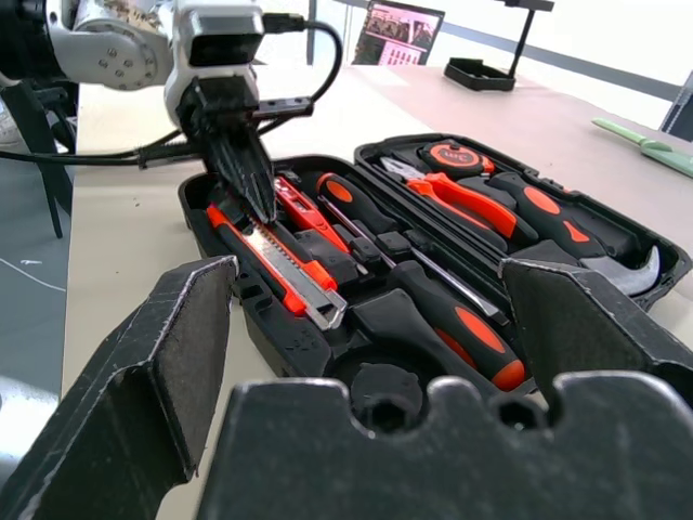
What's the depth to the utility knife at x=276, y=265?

24 cm

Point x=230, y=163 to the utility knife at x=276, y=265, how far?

8 cm

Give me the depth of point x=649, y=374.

6 cm

